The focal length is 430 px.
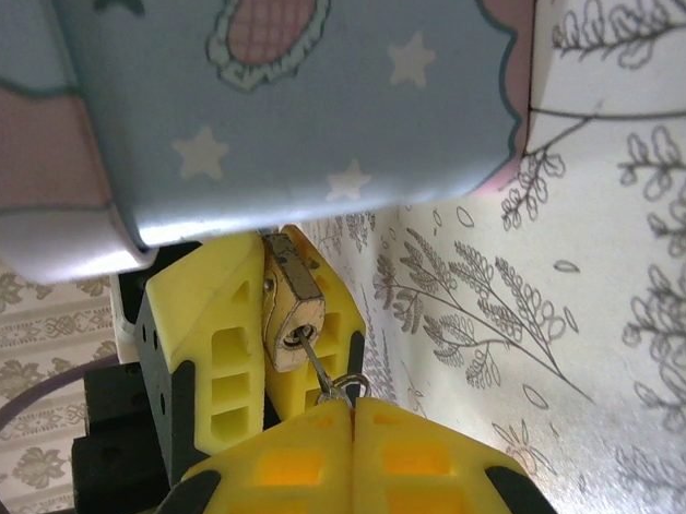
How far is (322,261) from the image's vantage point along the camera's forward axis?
0.121m

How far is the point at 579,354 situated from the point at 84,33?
0.077 meters

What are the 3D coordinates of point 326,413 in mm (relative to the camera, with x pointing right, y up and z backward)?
(-3, -30, -82)

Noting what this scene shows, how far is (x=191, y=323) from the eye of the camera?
106mm

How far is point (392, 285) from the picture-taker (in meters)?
0.146

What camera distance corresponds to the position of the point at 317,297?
0.105m

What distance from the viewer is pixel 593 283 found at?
0.058 meters

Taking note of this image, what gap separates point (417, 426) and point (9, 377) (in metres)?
0.788

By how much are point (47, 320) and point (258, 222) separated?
743 mm

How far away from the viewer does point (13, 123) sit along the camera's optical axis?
47 millimetres

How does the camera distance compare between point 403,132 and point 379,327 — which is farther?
point 379,327

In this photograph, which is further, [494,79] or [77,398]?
[77,398]

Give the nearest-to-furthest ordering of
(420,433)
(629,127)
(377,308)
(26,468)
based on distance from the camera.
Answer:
(629,127) < (420,433) < (377,308) < (26,468)

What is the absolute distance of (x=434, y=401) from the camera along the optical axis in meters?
0.127

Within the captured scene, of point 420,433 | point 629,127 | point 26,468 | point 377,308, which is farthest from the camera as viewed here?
point 26,468

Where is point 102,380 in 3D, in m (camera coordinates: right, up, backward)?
(-0.086, -0.044, -0.152)

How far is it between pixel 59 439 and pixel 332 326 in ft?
2.447

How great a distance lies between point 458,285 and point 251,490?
0.061m

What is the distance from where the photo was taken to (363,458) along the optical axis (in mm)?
66

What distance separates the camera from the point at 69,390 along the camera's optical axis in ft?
2.169

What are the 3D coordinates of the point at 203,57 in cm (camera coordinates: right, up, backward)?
(-1.7, 2.4, -5.1)

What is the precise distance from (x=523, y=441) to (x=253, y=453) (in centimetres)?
5.2

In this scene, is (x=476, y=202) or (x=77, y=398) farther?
(x=77, y=398)
